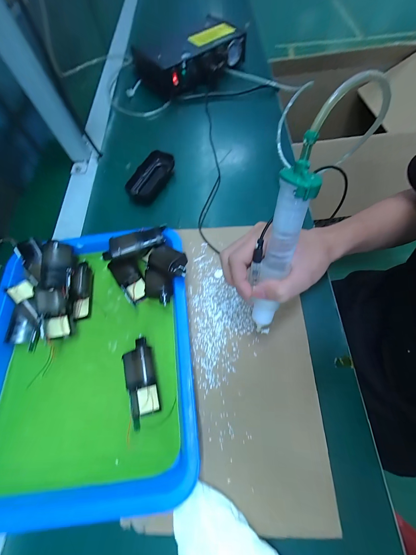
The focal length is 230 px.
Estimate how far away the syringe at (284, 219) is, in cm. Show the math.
Edges: (315, 131), (253, 321)
True span ≈ 18.8 cm
Span in the image = √((315 − 253)² + (321 − 131)²) = 200 px
Distance = focal length × true span / span in the image = 230 × 18.8 / 200 = 21.6 cm
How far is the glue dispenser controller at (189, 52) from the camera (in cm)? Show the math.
Edges: (138, 77), (246, 34)
True span ≈ 27.1 cm
Span in the image = √((246 − 138)² + (77 − 34)²) = 116 px
Distance = focal length × true span / span in the image = 230 × 27.1 / 116 = 53.7 cm
